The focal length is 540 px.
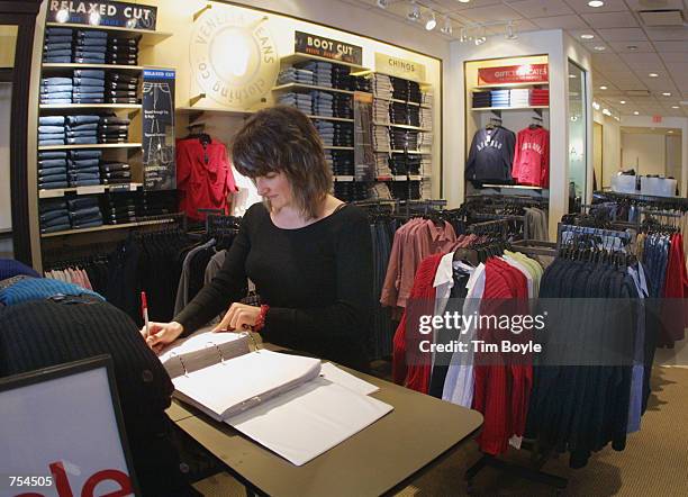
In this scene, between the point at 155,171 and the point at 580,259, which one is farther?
the point at 155,171

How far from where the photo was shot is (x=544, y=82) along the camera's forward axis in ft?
23.3

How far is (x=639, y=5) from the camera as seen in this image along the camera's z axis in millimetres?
5965

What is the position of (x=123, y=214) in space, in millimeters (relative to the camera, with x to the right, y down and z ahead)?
(-1702, -264, 4176)

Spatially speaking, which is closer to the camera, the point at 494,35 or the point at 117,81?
the point at 117,81

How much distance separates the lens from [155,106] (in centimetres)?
421

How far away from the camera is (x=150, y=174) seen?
13.9 feet

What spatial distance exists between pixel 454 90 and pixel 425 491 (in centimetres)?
610

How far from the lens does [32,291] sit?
0.94 metres

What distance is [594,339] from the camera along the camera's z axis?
7.56ft

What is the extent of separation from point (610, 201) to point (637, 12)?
93.4 inches

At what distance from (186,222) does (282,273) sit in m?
2.90

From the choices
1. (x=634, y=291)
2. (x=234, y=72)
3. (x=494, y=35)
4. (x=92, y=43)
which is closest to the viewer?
(x=634, y=291)

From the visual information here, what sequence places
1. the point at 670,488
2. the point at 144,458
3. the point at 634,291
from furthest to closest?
the point at 670,488, the point at 634,291, the point at 144,458

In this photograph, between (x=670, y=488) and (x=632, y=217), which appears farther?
(x=632, y=217)

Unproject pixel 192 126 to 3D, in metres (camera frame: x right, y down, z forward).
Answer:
(-1.37, -1.10, 4.91)

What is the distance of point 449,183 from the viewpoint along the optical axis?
308 inches

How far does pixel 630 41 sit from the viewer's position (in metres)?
7.64

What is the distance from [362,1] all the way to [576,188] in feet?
13.7

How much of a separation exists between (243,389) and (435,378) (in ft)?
4.70

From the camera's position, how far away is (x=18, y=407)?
77 centimetres

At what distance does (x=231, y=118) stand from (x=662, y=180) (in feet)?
16.4

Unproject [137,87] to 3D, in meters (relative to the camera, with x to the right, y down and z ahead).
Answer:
(-1.61, -1.26, 4.22)
